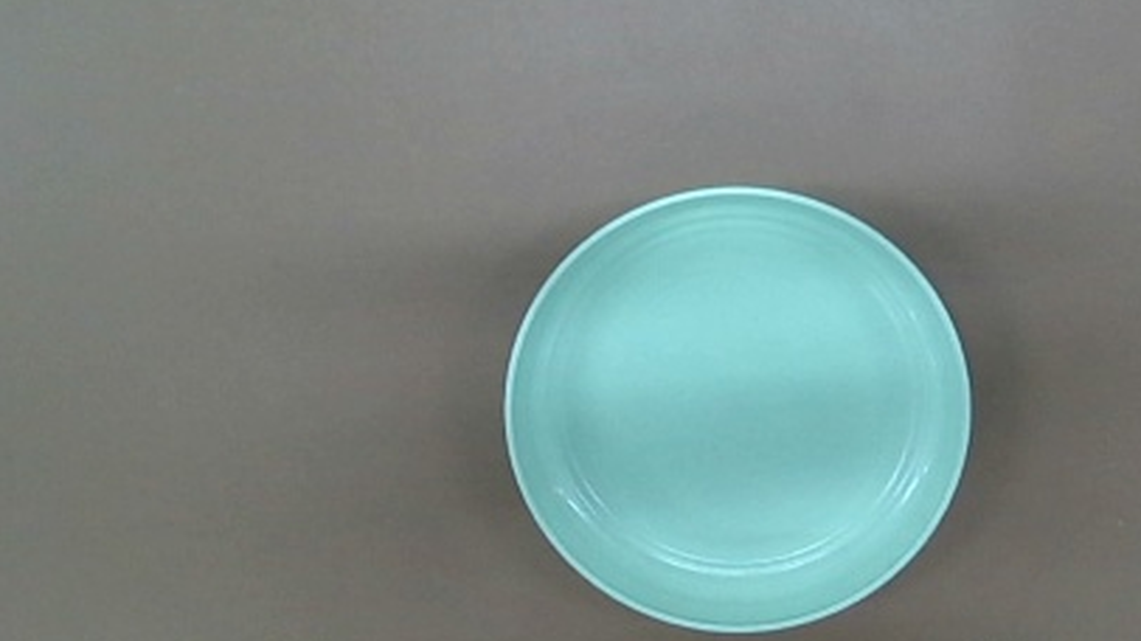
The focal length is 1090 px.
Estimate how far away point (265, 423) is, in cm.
49.2
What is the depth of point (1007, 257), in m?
0.47
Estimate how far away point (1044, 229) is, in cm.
47.3
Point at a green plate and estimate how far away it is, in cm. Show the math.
Pixel: (743, 380)
Opposite edges: (507, 410), (968, 410)
Size in pixels = 968 - 507 = 461 px
Real size ~ 19.6 cm
Depth = focal length * real size / size in pixels = 1090 * 19.6 / 461 = 46.3 cm
